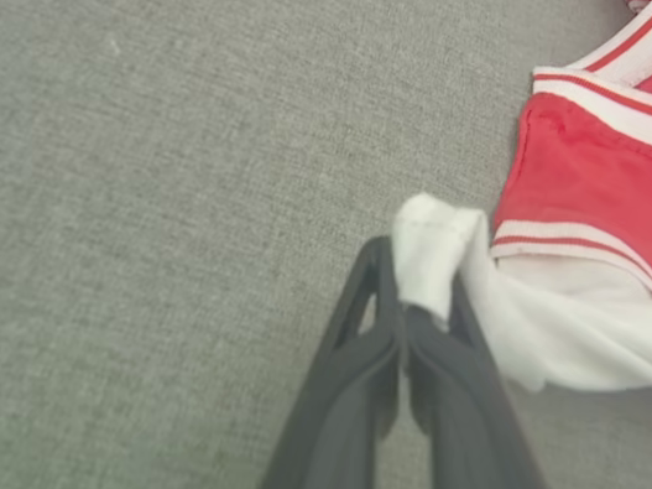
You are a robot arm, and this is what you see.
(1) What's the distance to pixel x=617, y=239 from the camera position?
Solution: 18.2 cm
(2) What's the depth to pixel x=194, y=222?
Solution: 16.0 cm
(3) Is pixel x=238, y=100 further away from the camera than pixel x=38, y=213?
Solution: Yes
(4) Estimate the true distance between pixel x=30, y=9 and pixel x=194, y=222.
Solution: 8.0 cm
